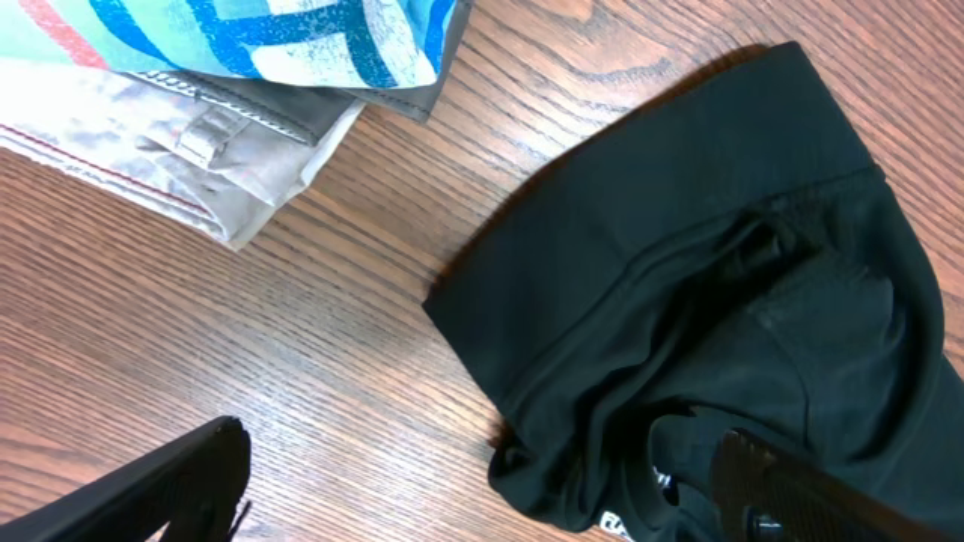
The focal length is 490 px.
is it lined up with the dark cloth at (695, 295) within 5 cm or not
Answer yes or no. no
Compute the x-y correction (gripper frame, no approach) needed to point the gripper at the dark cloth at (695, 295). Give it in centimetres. Shift 9.2 cm to the right and 3.1 cm down.
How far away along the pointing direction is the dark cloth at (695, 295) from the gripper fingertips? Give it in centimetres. I'd say 11.6 cm.
